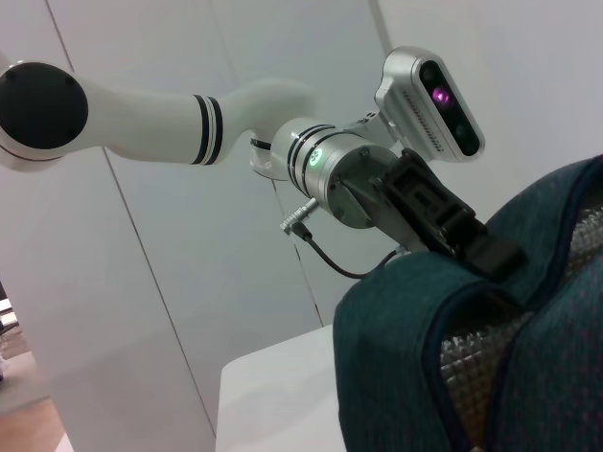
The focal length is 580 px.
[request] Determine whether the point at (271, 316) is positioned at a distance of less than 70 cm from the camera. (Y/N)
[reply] N
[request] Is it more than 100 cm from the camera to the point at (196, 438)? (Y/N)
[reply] Y
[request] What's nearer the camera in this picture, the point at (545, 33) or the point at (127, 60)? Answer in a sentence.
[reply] Pretty sure it's the point at (545, 33).
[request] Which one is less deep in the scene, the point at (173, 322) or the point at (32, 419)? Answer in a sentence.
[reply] Pretty sure it's the point at (173, 322).
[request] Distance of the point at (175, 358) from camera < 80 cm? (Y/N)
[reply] N
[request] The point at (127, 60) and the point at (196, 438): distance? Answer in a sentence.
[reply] It's about 102 cm.
